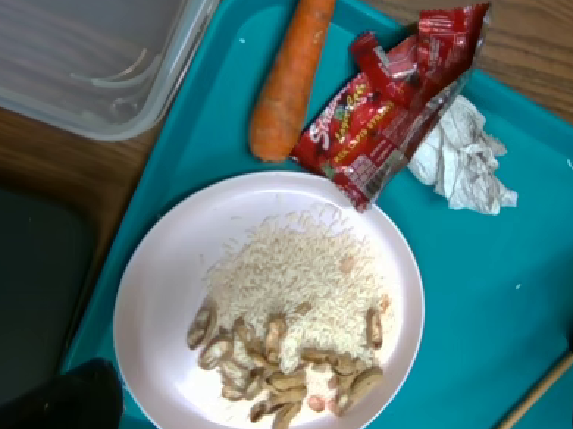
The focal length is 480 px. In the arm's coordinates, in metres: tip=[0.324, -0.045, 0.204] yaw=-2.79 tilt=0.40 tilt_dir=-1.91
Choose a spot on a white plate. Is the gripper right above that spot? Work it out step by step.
White plate: pixel (157, 304)
Going straight down, the gripper lands at: (260, 223)
Gap right in the image ≈ -0.062 m
Gap up in the image ≈ -0.047 m
Image right, in the arm's axes = (cos(yaw), sin(yaw)) = (cos(-2.79), sin(-2.79)) = (-0.939, -0.344)
Image up, in the arm's axes = (-sin(yaw), cos(yaw)) = (0.344, -0.939)
Move = gap right * image right + gap up * image up = -0.062 * (-0.939, -0.344) + (-0.047) * (0.344, -0.939) = (0.042, 0.065) m
New position = tip + move = (0.324, -0.045) + (0.042, 0.065) = (0.366, 0.020) m
Distance to move = sqrt(0.042^2 + 0.065^2) = 0.077 m
Lined up (within 0.02 m)? 0.077 >= 0.02, so no
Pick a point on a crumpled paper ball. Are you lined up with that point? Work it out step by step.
Crumpled paper ball: pixel (467, 165)
Going straight down, the gripper lands at: (260, 223)
Gap right in the image ≈ 0.118 m
Gap up in the image ≈ 0.035 m
Image right, in the arm's axes = (cos(yaw), sin(yaw)) = (cos(-2.79), sin(-2.79)) = (-0.939, -0.344)
Image up, in the arm's axes = (-sin(yaw), cos(yaw)) = (0.344, -0.939)
Move = gap right * image right + gap up * image up = 0.118 * (-0.939, -0.344) + 0.035 * (0.344, -0.939) = (-0.099, -0.073) m
New position = tip + move = (0.324, -0.045) + (-0.099, -0.073) = (0.225, -0.118) m
Distance to move = sqrt((-0.099)^2 + (-0.073)^2) = 0.123 m
Lined up (within 0.02 m)? 0.123 >= 0.02, so no
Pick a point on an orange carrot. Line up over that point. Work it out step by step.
Orange carrot: pixel (294, 60)
Going straight down, the gripper lands at: (260, 223)
Gap right in the image ≈ 0.018 m
Gap up in the image ≈ 0.092 m
Image right, in the arm's axes = (cos(yaw), sin(yaw)) = (cos(-2.79), sin(-2.79)) = (-0.939, -0.344)
Image up, in the arm's axes = (-sin(yaw), cos(yaw)) = (0.344, -0.939)
Move = gap right * image right + gap up * image up = 0.018 * (-0.939, -0.344) + 0.092 * (0.344, -0.939) = (0.015, -0.093) m
New position = tip + move = (0.324, -0.045) + (0.015, -0.093) = (0.339, -0.138) m
Distance to move = sqrt(0.015^2 + (-0.093)^2) = 0.094 m
Lined up before moving (within 0.02 m)? 0.094 >= 0.02, so no
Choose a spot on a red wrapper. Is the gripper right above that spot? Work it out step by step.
Red wrapper: pixel (384, 91)
Going straight down, the gripper lands at: (260, 223)
Gap right in the image ≈ 0.071 m
Gap up in the image ≈ 0.078 m
Image right, in the arm's axes = (cos(yaw), sin(yaw)) = (cos(-2.79), sin(-2.79)) = (-0.939, -0.344)
Image up, in the arm's axes = (-sin(yaw), cos(yaw)) = (0.344, -0.939)
Move = gap right * image right + gap up * image up = 0.071 * (-0.939, -0.344) + 0.078 * (0.344, -0.939) = (-0.040, -0.098) m
New position = tip + move = (0.324, -0.045) + (-0.040, -0.098) = (0.284, -0.143) m
Distance to move = sqrt((-0.040)^2 + (-0.098)^2) = 0.106 m
Lined up (within 0.02 m)? 0.106 >= 0.02, so no
